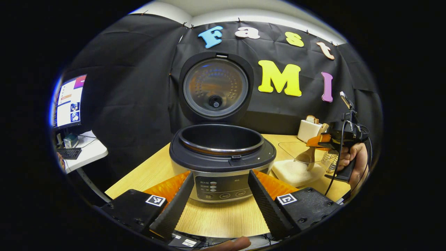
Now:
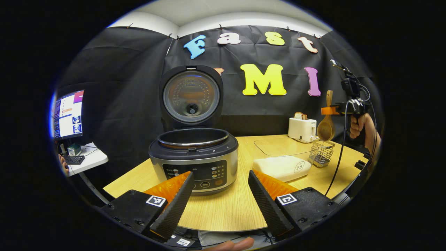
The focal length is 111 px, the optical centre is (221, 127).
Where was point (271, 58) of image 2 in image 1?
[290, 58]
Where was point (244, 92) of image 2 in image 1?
[260, 88]
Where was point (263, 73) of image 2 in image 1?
[281, 71]
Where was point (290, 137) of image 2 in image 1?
[299, 139]
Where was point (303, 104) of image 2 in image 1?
[315, 107]
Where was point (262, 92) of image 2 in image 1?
[278, 90]
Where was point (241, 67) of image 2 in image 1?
[259, 62]
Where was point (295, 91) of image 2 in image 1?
[309, 94]
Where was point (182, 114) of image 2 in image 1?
[202, 107]
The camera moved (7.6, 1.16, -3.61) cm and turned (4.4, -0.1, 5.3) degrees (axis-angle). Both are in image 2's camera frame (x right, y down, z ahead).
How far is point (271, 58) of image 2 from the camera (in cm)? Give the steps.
In image 1: (290, 58)
Lens distortion: too large to triangulate
Estimated depth ≈ 63.0 cm
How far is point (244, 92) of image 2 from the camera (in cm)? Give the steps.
In image 1: (260, 88)
Lens distortion: too large to triangulate
Estimated depth ≈ 71.7 cm
